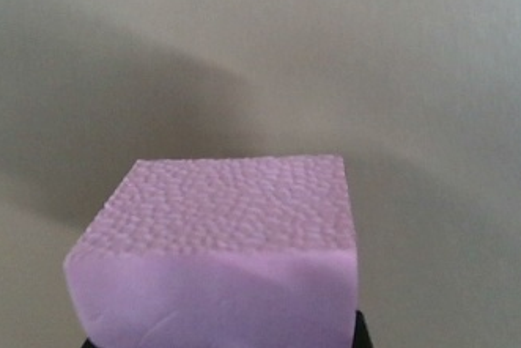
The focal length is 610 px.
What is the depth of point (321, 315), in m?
0.123
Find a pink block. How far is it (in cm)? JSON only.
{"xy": [210, 274], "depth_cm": 12.1}
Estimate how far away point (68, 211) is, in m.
0.243
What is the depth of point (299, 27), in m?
0.220
